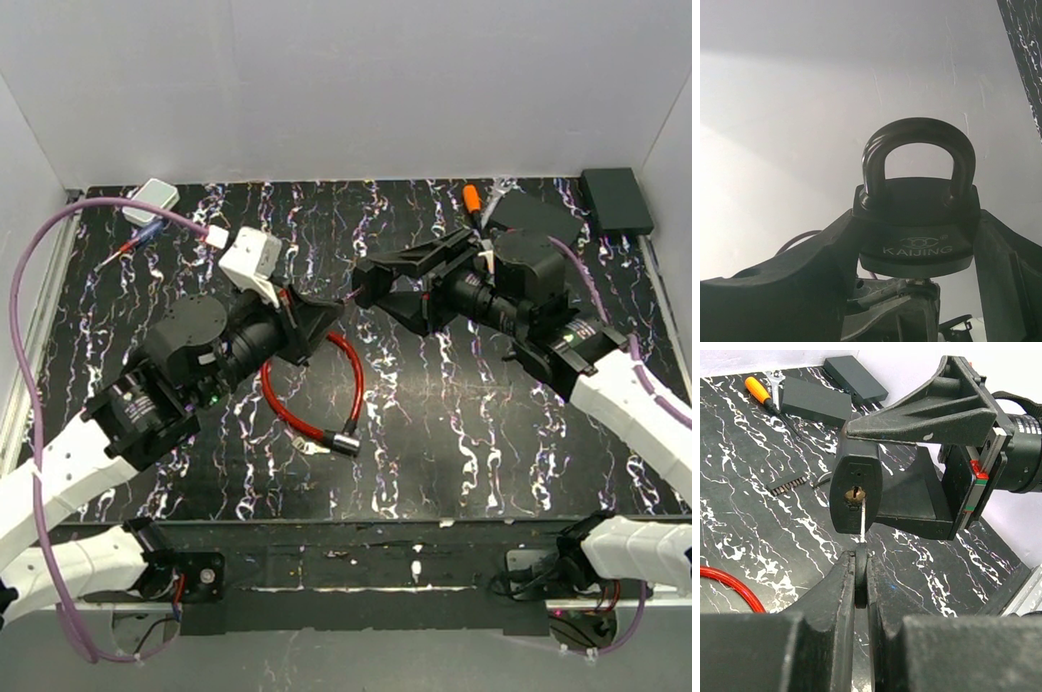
The point at (991, 80) lies at roughly 72.5 cm from the camera.
Of the point at (1015, 75) and the shackle located at (918, 128), the one in front from the camera's view is the shackle located at (918, 128).
The camera sees the point at (982, 206) at a depth of 76.0 cm.
